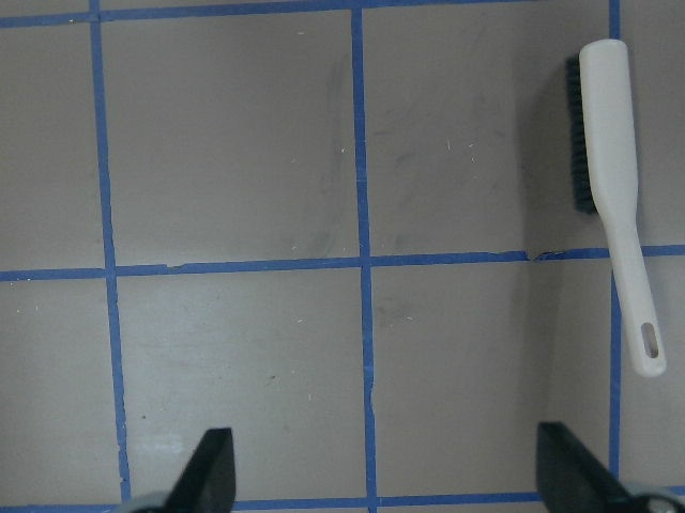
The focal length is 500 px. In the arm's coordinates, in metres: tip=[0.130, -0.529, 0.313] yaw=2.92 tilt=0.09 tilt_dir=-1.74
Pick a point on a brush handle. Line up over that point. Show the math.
Brush handle: pixel (640, 325)
Going straight down, the gripper lands at: (362, 314)
Offset right in the image: about 0.220 m
Offset up in the image: about -0.003 m
Image right, in the arm's axes = (cos(yaw), sin(yaw)) = (cos(2.92), sin(2.92)) = (-0.976, 0.220)
Image up, in the arm's axes = (-sin(yaw), cos(yaw)) = (-0.220, -0.976)
Move = offset right * image right + offset up * image up = 0.220 * (-0.976, 0.220) + (-0.003) * (-0.220, -0.976) = (-0.214, 0.051) m
Target = tip + move = (0.130, -0.529) + (-0.214, 0.051) = (-0.084, -0.478) m
Length of the move = sqrt((-0.214)^2 + 0.051^2) = 0.220 m
Already lined up (within 0.02 m)? 0.220 >= 0.02, so no
